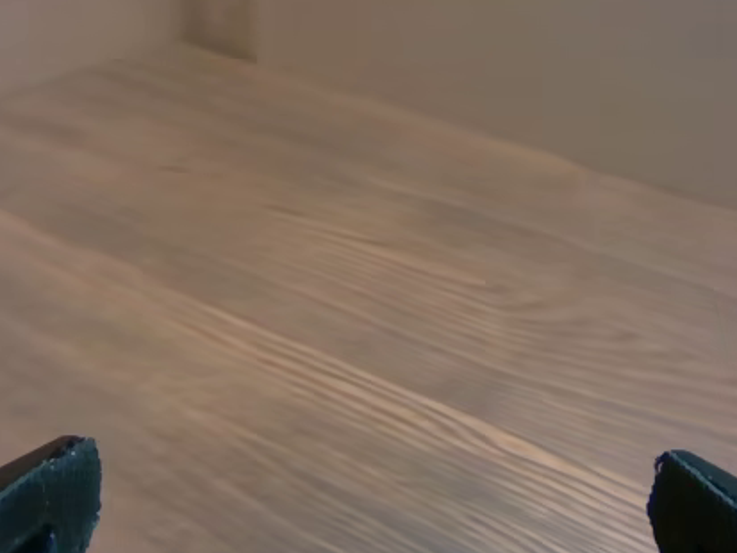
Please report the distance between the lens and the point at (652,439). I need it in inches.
That's 12.3 inches.
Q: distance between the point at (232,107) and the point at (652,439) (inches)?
Best guess: 18.5 inches.
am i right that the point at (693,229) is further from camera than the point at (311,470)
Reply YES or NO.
YES.
